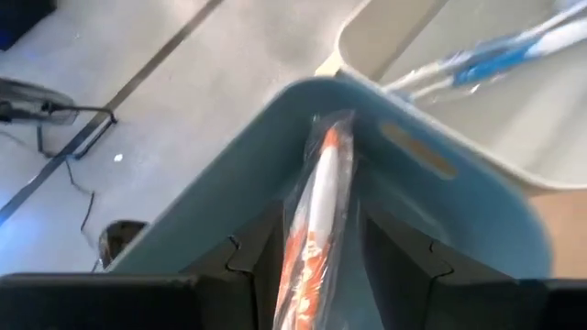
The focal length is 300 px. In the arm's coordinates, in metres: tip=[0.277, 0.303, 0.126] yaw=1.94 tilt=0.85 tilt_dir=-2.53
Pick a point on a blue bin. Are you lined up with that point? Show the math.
Blue bin: at (433, 186)
Spot straight below the gripper: (350, 261)
Offset right in the picture ≈ 0.052 m
Offset up in the picture ≈ 0.032 m
Picture right, in the arm's axes = (cos(yaw), sin(yaw)) = (cos(1.94), sin(1.94)) = (-0.361, 0.933)
Picture up, in the arm's axes = (-sin(yaw), cos(yaw)) = (-0.933, -0.361)
Move = offset right * picture right + offset up * picture up = 0.052 * (-0.361, 0.933) + 0.032 * (-0.933, -0.361) = (-0.049, 0.037) m
Goal = tip + move = (0.277, 0.303) + (-0.049, 0.037) = (0.228, 0.340) m
Distance to move = sqrt((-0.049)^2 + 0.037^2) = 0.061 m
Lined up (within 0.02 m)? 0.061 >= 0.02, so no
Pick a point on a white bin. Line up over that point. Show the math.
White bin: at (518, 122)
Spot straight below the gripper: (350, 261)
Offset right in the picture ≈ 0.121 m
Offset up in the picture ≈ 0.085 m
Picture right, in the arm's axes = (cos(yaw), sin(yaw)) = (cos(1.94), sin(1.94)) = (-0.361, 0.933)
Picture up, in the arm's axes = (-sin(yaw), cos(yaw)) = (-0.933, -0.361)
Move = offset right * picture right + offset up * picture up = 0.121 * (-0.361, 0.933) + 0.085 * (-0.933, -0.361) = (-0.123, 0.082) m
Goal = tip + move = (0.277, 0.303) + (-0.123, 0.082) = (0.154, 0.385) m
Distance to move = sqrt((-0.123)^2 + 0.082^2) = 0.148 m
Already lined up (within 0.02 m)? 0.148 >= 0.02, so no
